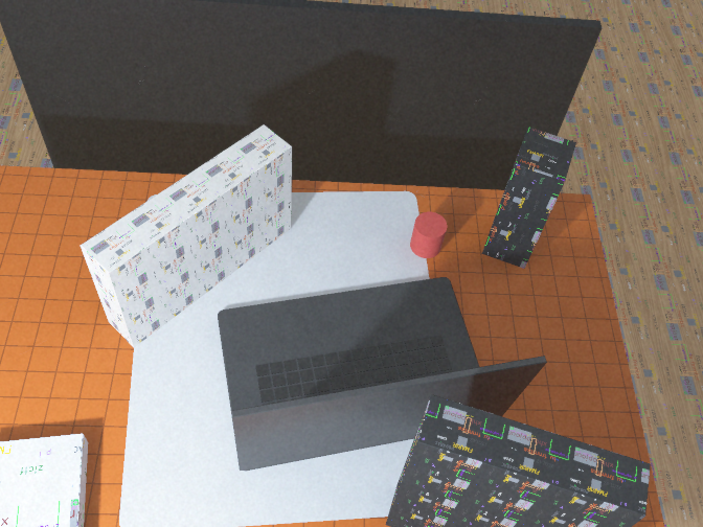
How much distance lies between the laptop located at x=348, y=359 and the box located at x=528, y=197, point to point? 33.3 centimetres
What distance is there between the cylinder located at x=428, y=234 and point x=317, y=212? 18.7 centimetres
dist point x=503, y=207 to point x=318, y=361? 33.9 centimetres
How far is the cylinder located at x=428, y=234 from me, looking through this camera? 113.9 centimetres
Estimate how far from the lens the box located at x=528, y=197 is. 105.9 centimetres
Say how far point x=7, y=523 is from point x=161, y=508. 17.0 centimetres
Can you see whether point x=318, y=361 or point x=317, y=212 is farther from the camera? Point x=317, y=212
